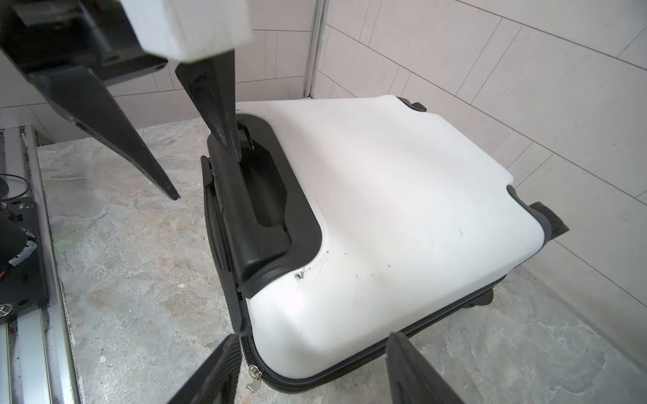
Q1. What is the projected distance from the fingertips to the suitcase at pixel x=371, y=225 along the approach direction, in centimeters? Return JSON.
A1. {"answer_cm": 10.4}

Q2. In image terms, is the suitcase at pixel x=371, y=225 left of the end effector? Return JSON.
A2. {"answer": false}

